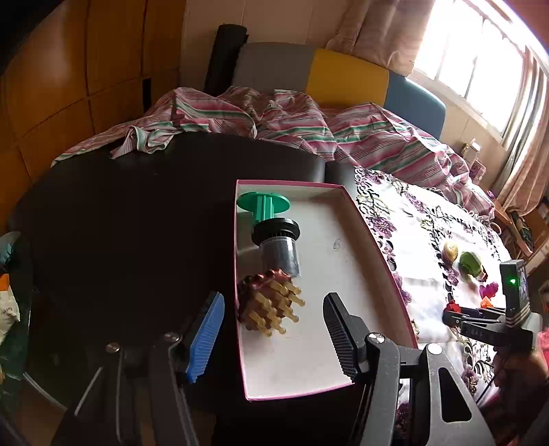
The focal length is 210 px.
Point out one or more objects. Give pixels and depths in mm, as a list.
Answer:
- pink-sided box (326, 269): 265 mm

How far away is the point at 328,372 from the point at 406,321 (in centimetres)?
10.8

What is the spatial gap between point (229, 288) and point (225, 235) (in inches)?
3.25

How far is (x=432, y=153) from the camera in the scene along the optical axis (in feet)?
1.696

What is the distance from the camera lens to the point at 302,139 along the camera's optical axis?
1.878 ft

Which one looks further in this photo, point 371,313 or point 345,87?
point 345,87

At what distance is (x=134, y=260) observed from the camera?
24.2 centimetres

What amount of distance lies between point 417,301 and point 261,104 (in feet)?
2.668

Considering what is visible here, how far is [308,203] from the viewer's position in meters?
0.350

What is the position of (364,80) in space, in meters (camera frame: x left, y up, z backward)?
(-0.429, 0.746, -0.704)

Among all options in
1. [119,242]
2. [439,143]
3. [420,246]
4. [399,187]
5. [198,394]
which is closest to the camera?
[198,394]

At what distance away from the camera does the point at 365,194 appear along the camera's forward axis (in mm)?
411

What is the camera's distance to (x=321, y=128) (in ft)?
2.053

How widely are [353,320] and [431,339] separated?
243mm

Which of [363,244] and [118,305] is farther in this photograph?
[363,244]

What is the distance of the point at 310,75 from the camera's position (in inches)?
29.37

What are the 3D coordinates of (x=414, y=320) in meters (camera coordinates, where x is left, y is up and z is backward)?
(-0.195, -0.110, -0.228)

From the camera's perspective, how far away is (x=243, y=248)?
0.271 meters
